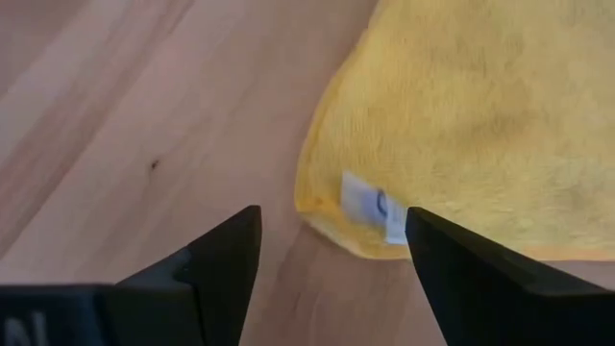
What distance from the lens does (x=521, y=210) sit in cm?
12.5

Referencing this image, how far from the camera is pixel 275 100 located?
137 millimetres

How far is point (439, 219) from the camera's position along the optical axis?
97 millimetres

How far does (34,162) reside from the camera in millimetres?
125

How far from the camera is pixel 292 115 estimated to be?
135 millimetres

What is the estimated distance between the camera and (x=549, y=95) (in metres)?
0.142

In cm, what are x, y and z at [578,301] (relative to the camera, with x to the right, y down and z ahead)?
(4.2, 2.0, 4.8)

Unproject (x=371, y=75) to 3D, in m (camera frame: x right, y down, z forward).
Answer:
(0.029, -0.044, 0.142)

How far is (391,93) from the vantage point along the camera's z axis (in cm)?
14.0

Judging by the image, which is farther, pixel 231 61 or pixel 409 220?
pixel 231 61

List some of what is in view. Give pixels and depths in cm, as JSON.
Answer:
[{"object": "white tag", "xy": [370, 208], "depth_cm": 12.3}]

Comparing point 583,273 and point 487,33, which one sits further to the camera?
point 487,33

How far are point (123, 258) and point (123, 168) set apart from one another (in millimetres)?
35

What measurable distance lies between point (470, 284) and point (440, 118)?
8.3 cm

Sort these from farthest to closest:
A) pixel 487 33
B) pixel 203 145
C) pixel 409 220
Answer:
1. pixel 487 33
2. pixel 203 145
3. pixel 409 220

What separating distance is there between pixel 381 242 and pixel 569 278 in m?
0.061

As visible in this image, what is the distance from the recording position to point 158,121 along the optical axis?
0.132 meters

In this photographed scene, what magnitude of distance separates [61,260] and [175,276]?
0.083 m
